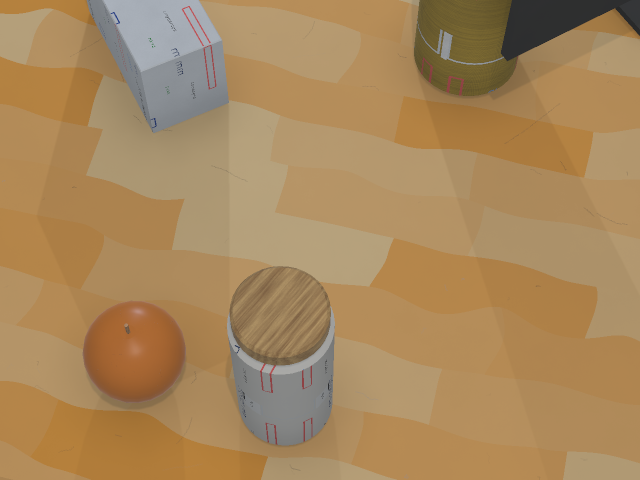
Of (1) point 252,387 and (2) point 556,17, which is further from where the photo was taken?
(2) point 556,17

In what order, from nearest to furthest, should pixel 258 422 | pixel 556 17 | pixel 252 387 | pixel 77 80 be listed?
pixel 252 387, pixel 258 422, pixel 556 17, pixel 77 80

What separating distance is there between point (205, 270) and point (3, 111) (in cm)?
20.9

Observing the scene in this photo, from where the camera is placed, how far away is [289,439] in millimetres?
785

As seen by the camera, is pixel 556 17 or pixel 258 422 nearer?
pixel 258 422

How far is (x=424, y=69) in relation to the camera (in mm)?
929

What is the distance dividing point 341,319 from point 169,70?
0.214m

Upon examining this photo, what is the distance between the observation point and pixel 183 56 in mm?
859

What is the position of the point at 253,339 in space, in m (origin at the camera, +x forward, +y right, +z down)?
(0.678, -0.037, 0.055)

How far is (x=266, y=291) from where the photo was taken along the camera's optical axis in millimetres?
693

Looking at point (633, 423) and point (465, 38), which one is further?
point (465, 38)

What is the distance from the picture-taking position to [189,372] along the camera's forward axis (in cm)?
82.5

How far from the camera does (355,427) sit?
80.7 cm

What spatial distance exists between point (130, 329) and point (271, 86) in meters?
0.255

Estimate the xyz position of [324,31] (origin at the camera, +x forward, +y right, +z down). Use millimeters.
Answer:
(965, 4, -165)

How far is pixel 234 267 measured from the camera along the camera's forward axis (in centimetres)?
86.4

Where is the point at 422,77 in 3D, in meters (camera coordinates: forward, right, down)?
(0.944, 0.079, -0.125)

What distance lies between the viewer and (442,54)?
2.938 ft

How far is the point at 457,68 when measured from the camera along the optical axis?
90.1 cm

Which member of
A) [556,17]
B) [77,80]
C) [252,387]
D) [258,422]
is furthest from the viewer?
[77,80]

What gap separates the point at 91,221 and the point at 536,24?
0.342 meters

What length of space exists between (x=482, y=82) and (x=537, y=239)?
0.128 m

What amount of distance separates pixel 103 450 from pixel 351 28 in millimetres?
386
